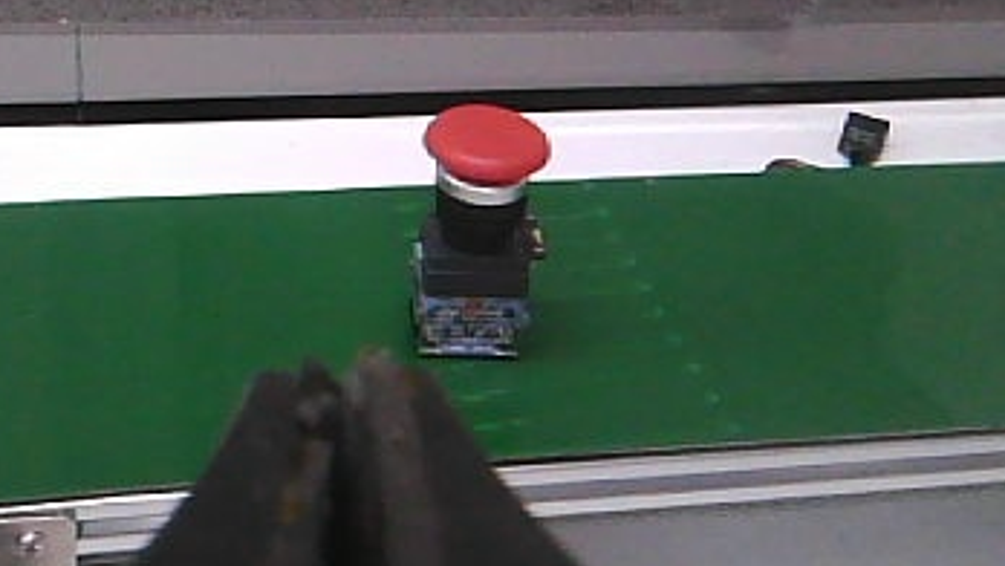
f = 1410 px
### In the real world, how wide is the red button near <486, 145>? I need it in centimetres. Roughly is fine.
Approx. 4 centimetres

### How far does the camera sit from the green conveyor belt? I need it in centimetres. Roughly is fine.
Approx. 44 centimetres

